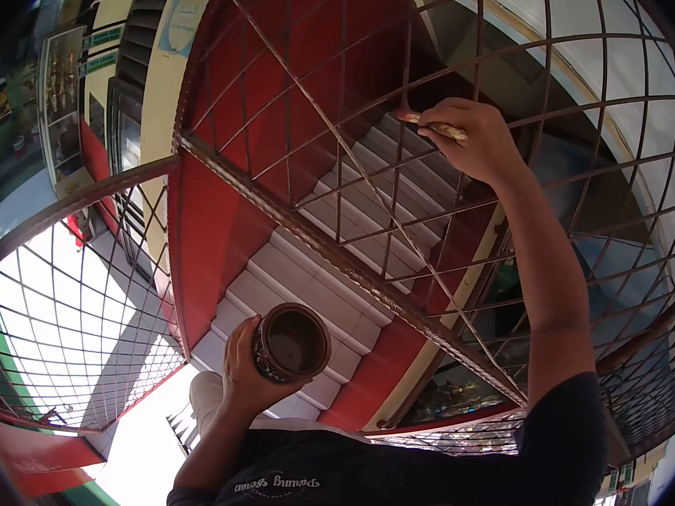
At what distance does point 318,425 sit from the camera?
1.684ft

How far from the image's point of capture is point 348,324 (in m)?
2.396

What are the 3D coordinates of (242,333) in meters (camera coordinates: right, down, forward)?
(-0.125, 0.105, 0.312)

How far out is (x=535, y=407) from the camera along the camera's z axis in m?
0.188

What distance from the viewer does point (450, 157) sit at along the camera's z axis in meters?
0.260

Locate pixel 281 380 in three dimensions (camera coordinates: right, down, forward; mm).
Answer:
(-76, 169, 311)

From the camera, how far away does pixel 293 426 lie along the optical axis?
19.52 inches

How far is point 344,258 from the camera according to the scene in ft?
1.819

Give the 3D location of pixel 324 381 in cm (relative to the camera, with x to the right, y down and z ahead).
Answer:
(-12.3, 117.0, 217.1)

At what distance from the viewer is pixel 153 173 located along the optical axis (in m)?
0.510

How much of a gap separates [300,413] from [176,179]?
83.38 inches

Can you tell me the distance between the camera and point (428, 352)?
1.312 m

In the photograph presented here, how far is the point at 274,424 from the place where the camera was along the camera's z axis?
0.483 meters
